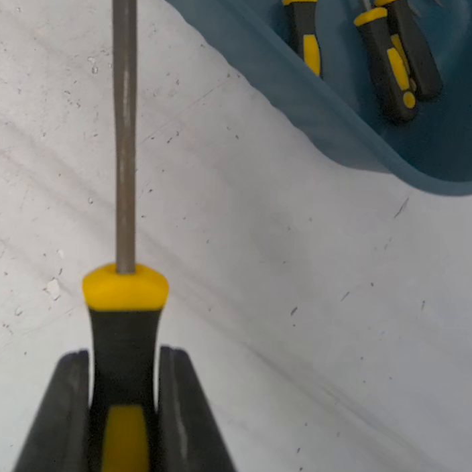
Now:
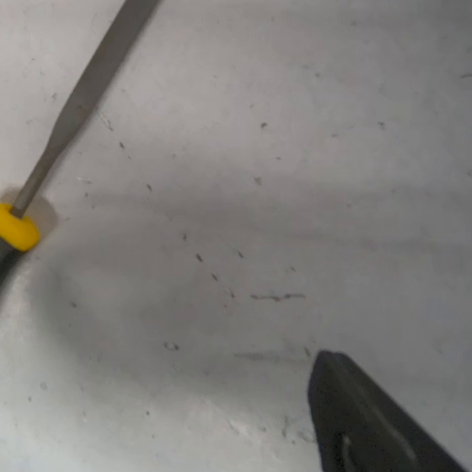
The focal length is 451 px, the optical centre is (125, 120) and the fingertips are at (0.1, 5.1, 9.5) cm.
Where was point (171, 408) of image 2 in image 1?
out of view
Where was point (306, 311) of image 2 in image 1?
out of view
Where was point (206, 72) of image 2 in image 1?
out of view
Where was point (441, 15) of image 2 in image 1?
[72, 59]
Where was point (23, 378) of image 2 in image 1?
out of view
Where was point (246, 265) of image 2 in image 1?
out of view
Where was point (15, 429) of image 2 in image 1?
out of view
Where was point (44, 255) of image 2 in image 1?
out of view
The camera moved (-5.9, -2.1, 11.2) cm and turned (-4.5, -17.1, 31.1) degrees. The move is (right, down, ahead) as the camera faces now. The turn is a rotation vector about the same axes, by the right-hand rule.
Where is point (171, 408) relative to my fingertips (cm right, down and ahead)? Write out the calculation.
Match in image 1: out of view, so can't triangulate
Estimated depth ≈ 12.3 cm
Right of the camera ≈ 1.3 cm
Down from the camera ≈ 7.3 cm
From the fingertips = (right, down, depth) − fingertips = (1.3, 7.3, 12.3) − (0.1, 5.1, 9.5) = (1.2, 2.2, 2.8) cm
Is that point where the fingertips would close? no
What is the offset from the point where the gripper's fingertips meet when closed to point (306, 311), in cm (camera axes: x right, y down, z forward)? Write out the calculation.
Match in image 1: out of view, so can't triangulate
Estimated depth ≈ 11.9 cm
Right of the camera ≈ 4.8 cm
Down from the camera ≈ 4.7 cm
From the fingertips = (right, down, depth) − fingertips = (4.8, 4.7, 11.9) − (0.1, 5.1, 9.5) = (4.7, -0.4, 2.4) cm
Is that point where the fingertips would close? no
